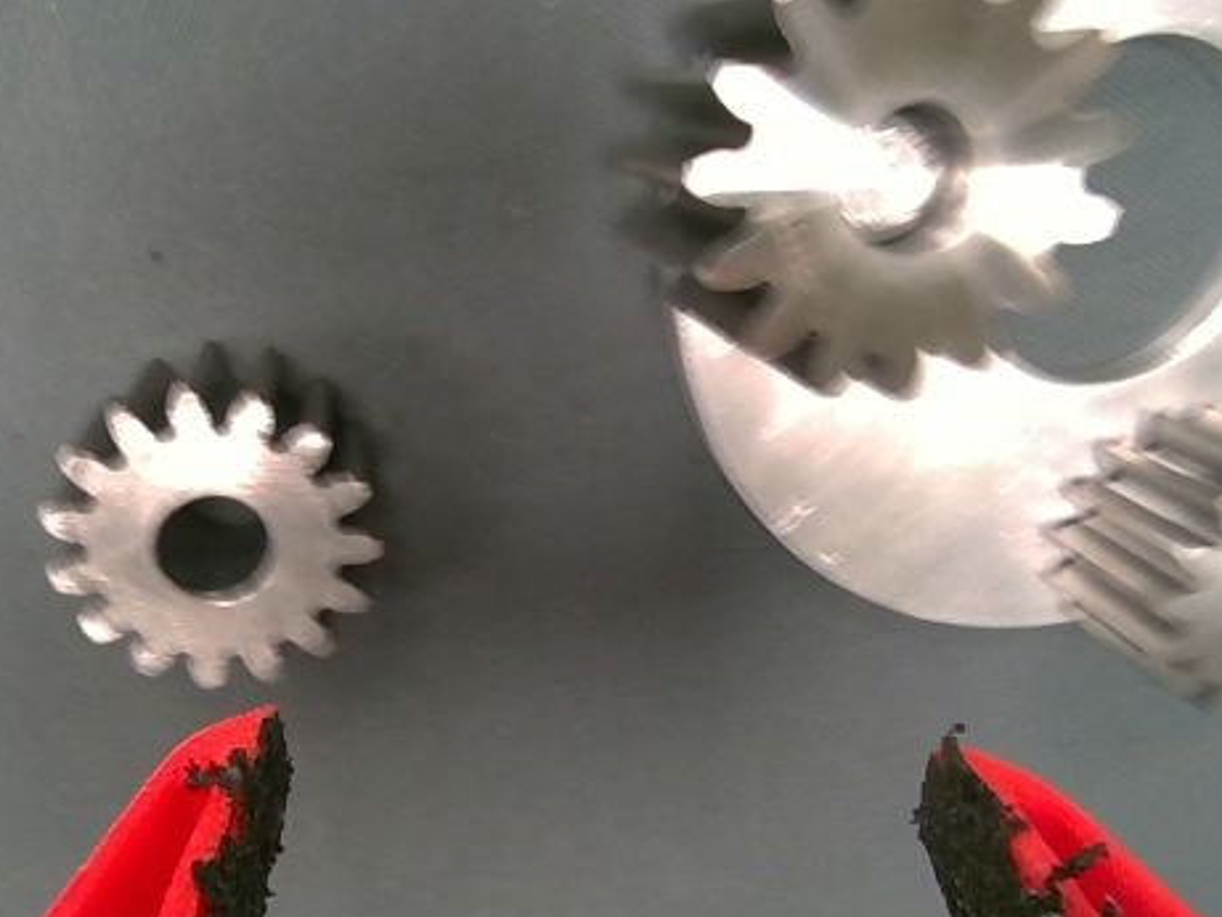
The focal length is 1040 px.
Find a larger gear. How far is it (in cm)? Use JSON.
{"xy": [905, 186], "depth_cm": 12.1}
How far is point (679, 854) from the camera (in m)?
0.21
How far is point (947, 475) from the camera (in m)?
0.17
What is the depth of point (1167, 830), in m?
0.23
